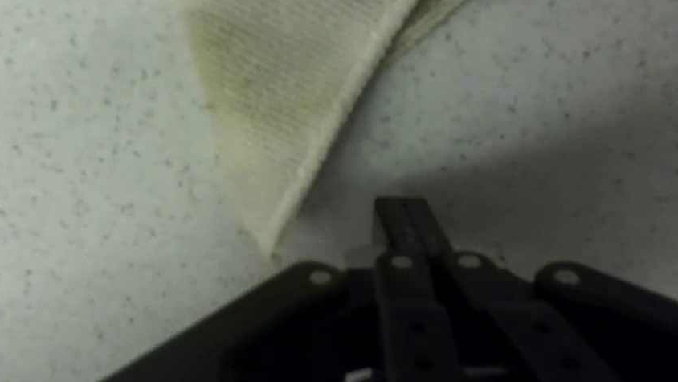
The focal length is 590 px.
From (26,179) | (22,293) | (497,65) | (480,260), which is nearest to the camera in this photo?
(480,260)

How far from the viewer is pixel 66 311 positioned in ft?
0.673

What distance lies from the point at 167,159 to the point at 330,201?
5.0 centimetres

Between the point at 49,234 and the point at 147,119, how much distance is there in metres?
0.057

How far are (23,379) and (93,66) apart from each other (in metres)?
0.142

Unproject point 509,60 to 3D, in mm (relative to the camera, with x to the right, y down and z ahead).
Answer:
(43, -33, 153)

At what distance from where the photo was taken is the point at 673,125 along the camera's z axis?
0.537 feet

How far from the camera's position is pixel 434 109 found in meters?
0.161

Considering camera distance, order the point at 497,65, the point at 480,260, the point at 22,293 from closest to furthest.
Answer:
the point at 480,260 < the point at 497,65 < the point at 22,293

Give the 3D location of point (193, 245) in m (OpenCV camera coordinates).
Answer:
(-0.048, 0.018, 0.190)

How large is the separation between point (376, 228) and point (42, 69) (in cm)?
10.1

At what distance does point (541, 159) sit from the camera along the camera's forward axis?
0.556ft

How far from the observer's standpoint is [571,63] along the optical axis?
0.504 feet

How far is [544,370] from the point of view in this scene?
0.092 meters

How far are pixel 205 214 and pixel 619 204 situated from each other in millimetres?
123

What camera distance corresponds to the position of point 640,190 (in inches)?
6.92

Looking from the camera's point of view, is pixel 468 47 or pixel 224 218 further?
pixel 224 218

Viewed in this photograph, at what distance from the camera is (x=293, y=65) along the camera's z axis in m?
0.147

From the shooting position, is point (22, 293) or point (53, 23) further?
point (22, 293)

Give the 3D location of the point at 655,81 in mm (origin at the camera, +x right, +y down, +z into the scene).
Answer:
(80, -28, 157)

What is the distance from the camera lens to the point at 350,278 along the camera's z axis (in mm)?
130

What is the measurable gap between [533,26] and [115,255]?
0.471 feet

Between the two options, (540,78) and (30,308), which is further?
(30,308)
